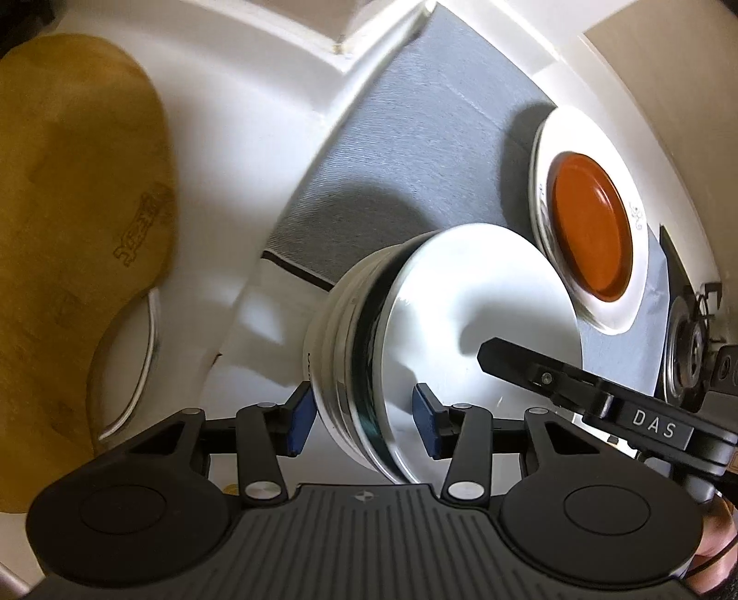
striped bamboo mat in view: no
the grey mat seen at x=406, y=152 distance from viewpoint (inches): 8.7
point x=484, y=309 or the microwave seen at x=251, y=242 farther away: microwave not found
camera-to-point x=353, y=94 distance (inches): 8.2
